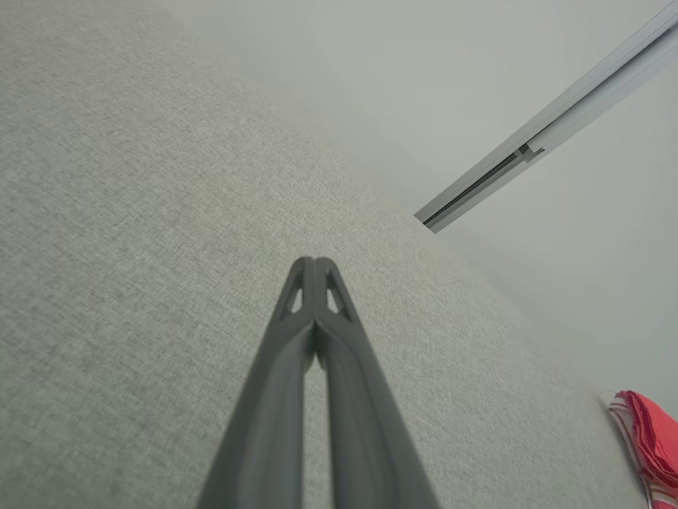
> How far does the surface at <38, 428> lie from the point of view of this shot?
10.6cm
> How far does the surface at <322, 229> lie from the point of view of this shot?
26.5cm
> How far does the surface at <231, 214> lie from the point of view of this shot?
21.1cm
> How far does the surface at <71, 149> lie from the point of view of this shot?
16.7cm
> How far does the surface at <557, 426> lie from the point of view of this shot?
32.5cm
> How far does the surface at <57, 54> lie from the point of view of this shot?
20.1cm
